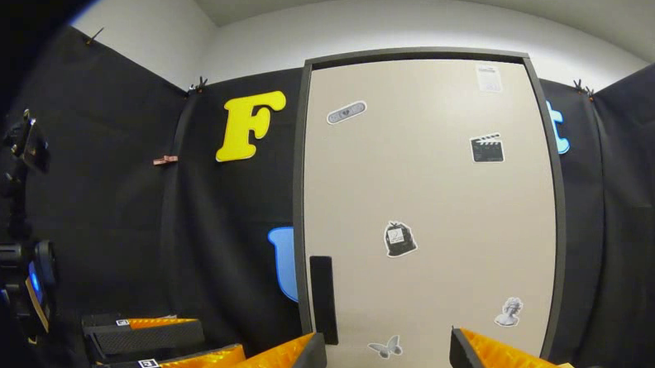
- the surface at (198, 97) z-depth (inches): 51.5
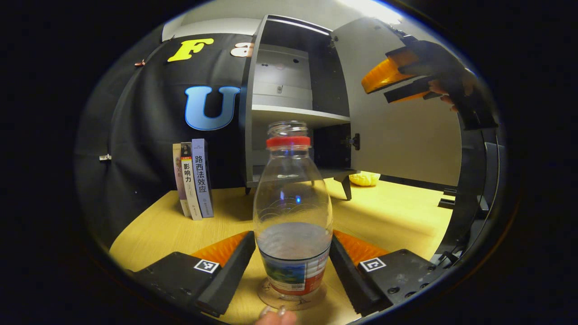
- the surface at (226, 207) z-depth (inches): 18.5
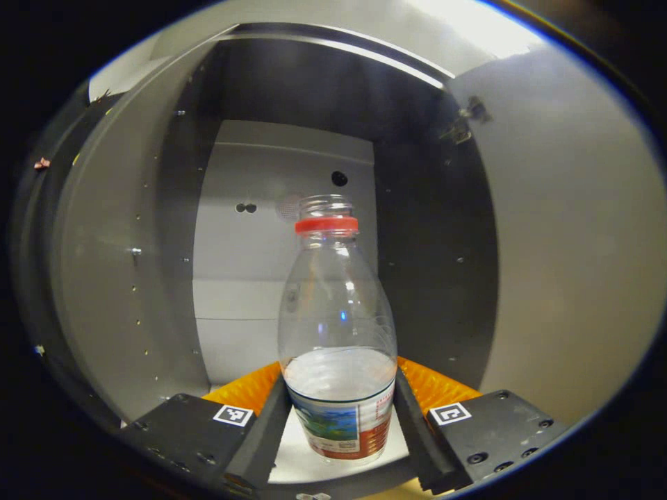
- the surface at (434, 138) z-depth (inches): 11.5
